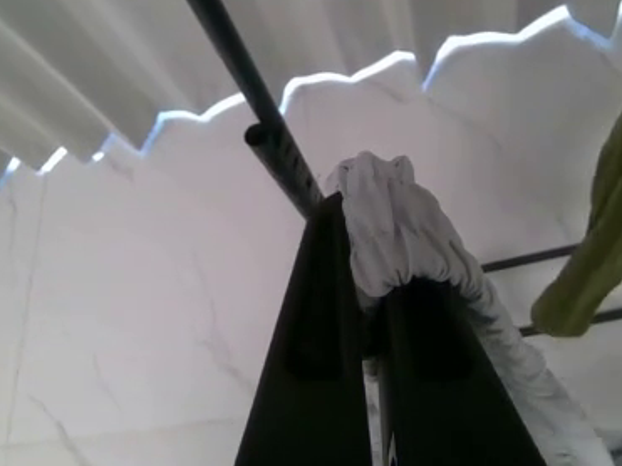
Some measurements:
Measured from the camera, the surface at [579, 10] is 127 centimeters away.
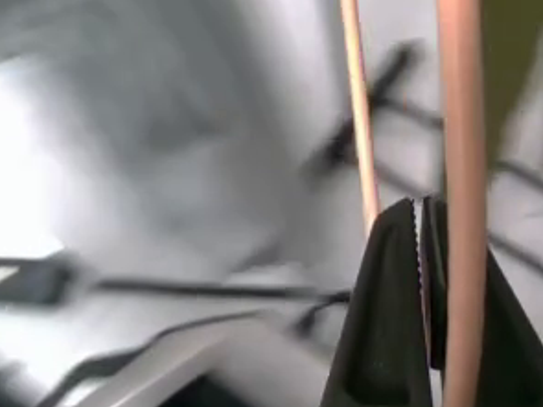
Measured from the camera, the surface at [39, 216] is 125 centimeters away.
